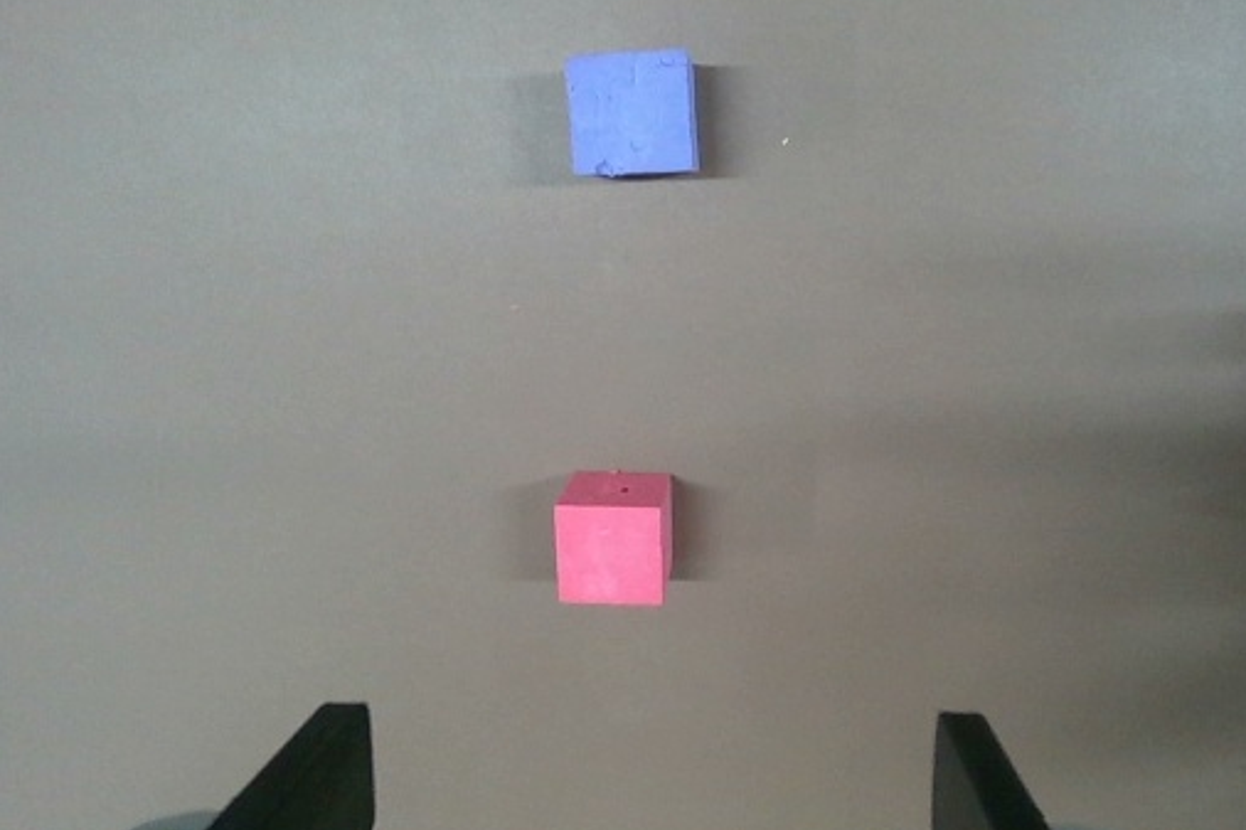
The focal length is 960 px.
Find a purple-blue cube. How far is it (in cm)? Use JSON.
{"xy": [636, 114], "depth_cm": 47.5}
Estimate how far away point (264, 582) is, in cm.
61.2
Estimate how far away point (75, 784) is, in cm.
65.5
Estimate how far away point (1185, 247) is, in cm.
53.7
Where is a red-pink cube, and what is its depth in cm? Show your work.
Position in the image: (614, 540)
Edge pixels: (614, 471), (614, 604)
Apparent size = 604 - 471 = 133 px
Actual size ≈ 8.0 cm
Distance = focal length * actual size / apparent size = 960 * 8.0 / 133 = 57.7 cm
